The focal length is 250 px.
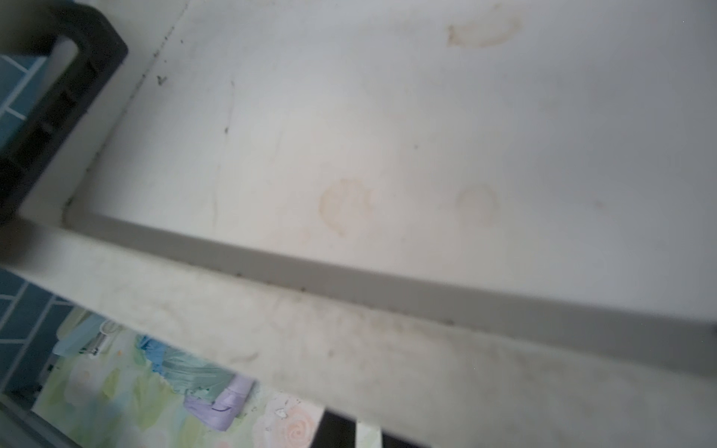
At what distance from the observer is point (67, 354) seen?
0.351 meters

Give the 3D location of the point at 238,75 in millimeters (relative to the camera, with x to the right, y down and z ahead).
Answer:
(-47, -55, 95)

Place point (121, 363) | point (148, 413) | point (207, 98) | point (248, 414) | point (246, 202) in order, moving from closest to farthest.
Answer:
point (246, 202) < point (207, 98) < point (248, 414) < point (148, 413) < point (121, 363)

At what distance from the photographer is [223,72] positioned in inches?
3.88

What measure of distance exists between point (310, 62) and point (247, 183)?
0.045 meters

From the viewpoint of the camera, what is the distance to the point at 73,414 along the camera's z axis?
1.184ft

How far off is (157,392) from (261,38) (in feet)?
1.406

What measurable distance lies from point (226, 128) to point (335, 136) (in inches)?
1.68

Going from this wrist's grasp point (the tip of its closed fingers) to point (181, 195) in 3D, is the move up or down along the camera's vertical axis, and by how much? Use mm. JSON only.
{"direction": "up", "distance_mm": 62}

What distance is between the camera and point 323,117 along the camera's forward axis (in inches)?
3.05

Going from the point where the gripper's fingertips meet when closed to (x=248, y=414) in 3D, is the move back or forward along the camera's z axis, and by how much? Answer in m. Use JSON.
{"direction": "forward", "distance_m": 0.195}

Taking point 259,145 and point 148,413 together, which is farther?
point 148,413

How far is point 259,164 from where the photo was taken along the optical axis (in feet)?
0.258

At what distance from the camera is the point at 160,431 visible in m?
0.314

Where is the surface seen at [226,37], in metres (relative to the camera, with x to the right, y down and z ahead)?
(-0.056, -0.076, 0.105)

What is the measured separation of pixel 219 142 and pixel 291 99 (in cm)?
2.8

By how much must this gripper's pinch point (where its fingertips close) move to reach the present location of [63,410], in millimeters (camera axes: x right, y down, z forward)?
(-439, 192, 273)

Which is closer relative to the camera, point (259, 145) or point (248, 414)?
point (259, 145)

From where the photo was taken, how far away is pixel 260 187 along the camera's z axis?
7.6cm

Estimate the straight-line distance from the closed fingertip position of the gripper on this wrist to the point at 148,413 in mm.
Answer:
401

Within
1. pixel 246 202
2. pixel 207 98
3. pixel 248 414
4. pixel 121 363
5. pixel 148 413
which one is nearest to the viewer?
pixel 246 202

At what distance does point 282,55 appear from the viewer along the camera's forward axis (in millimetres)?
92

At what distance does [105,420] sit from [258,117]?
0.491 metres

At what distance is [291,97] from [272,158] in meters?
0.022

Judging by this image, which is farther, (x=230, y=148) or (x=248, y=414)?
(x=248, y=414)

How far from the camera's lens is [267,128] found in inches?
3.25

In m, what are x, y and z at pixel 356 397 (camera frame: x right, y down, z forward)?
(-0.001, 0.037, 0.061)
